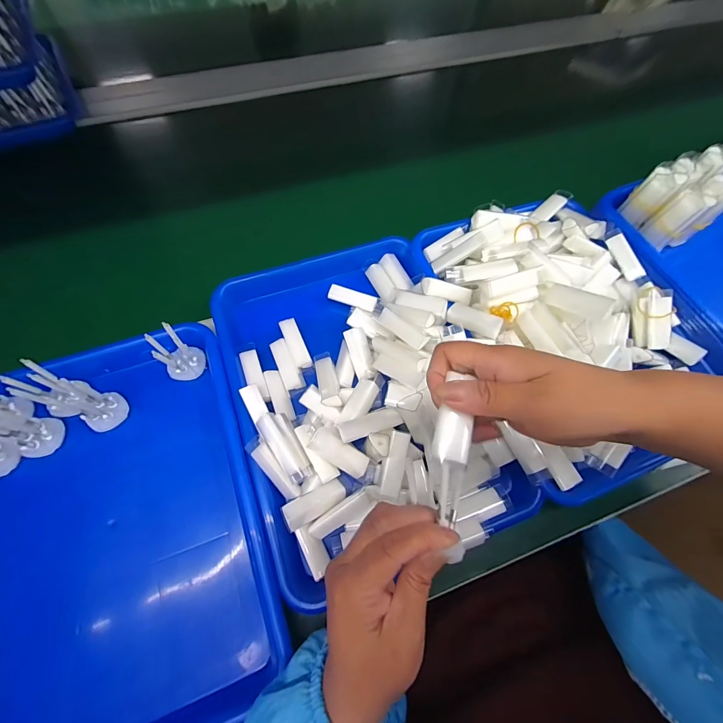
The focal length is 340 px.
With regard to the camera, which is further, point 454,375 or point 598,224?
point 598,224

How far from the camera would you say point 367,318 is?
1.201 feet

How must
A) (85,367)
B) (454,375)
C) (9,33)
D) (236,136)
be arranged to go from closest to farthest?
(454,375) < (85,367) < (9,33) < (236,136)

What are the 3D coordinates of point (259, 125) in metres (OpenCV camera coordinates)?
(-0.197, -0.454, 0.651)

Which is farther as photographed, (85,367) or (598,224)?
(598,224)

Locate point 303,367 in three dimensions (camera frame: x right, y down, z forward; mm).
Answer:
(-61, 6, 361)

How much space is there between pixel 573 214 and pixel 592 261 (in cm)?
7.8

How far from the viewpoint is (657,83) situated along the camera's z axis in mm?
1468

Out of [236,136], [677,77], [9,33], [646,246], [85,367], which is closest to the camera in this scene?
[85,367]

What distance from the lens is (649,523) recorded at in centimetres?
68.4

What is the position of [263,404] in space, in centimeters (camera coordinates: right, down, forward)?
(-9.3, 4.1, 32.1)

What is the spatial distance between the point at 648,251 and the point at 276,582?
1.658ft

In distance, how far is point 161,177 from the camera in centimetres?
62.4

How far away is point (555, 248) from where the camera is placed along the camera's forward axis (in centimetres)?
41.5

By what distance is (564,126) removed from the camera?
1.77 metres

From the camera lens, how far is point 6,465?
0.31 meters

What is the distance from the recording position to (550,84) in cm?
168.8

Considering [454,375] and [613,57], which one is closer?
[454,375]

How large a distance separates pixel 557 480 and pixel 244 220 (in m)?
0.71

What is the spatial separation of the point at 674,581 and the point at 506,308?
242 mm

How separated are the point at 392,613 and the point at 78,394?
321 millimetres

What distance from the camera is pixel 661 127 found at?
1493mm

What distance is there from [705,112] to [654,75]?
0.31 m
